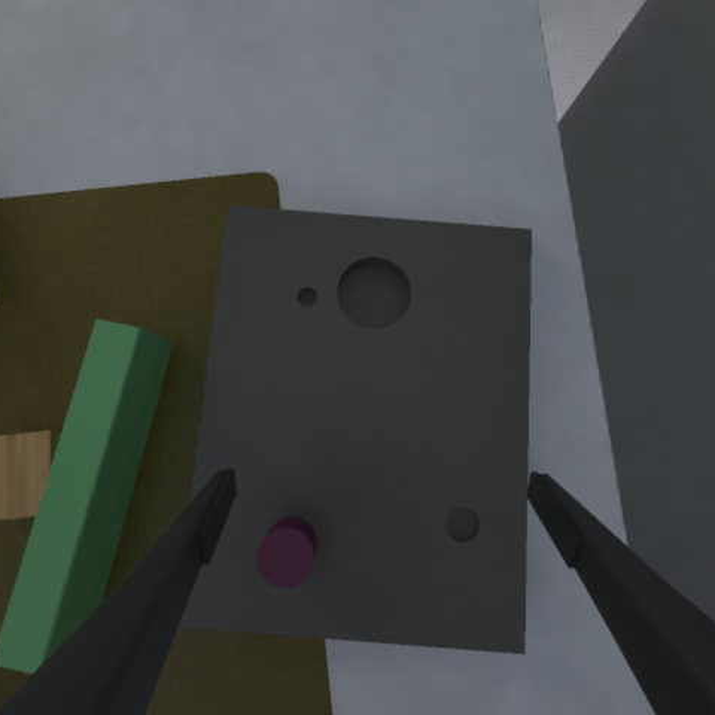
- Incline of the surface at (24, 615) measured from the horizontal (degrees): 0
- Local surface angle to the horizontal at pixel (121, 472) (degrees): 90
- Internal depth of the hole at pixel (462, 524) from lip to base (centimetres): 0.5
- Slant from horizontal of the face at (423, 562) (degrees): 0
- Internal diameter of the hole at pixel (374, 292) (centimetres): 3.8
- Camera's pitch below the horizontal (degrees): 81
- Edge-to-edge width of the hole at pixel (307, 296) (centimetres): 1.0
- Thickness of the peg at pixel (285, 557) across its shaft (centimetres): 2.4
